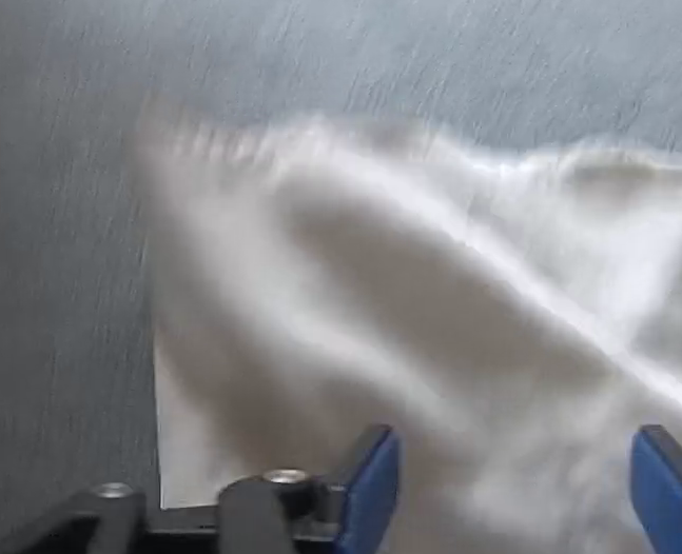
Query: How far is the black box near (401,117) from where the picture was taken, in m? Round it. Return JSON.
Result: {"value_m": null}
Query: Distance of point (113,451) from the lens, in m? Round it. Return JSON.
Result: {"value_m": 0.18}
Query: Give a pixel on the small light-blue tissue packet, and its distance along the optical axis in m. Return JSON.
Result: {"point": null, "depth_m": null}
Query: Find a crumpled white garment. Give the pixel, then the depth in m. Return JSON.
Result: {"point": [559, 296], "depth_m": 0.21}
